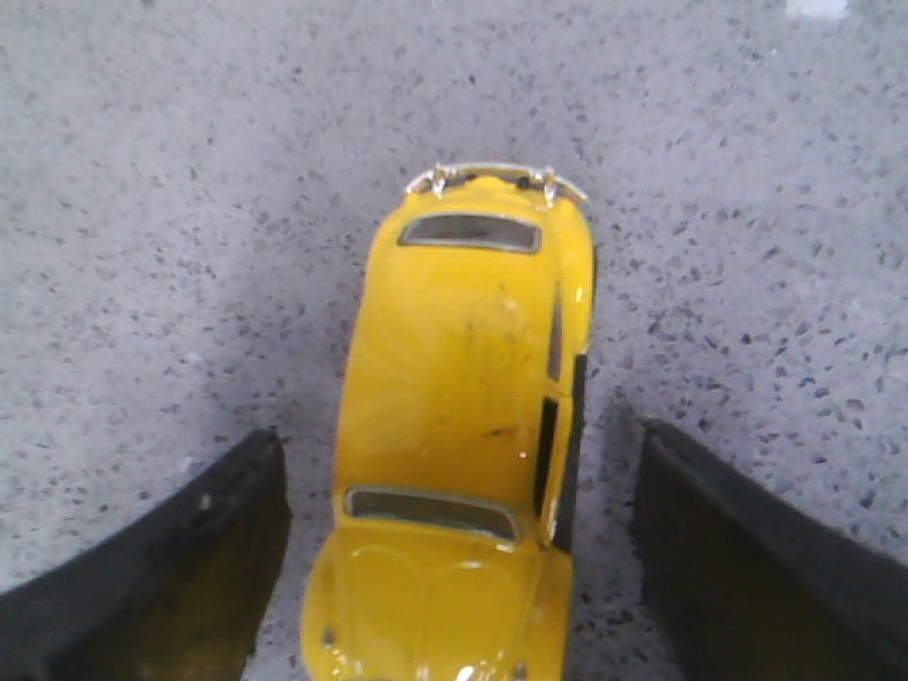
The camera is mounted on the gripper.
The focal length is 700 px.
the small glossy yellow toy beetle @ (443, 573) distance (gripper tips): 0.010 m
